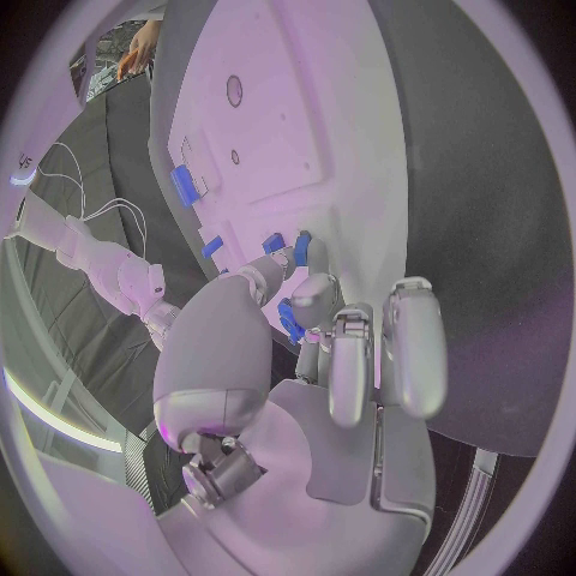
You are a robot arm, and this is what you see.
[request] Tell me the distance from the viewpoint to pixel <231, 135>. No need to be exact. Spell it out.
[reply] twelve centimetres
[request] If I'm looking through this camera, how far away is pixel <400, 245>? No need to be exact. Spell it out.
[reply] nine centimetres
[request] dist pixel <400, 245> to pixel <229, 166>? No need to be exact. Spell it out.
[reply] seventeen centimetres
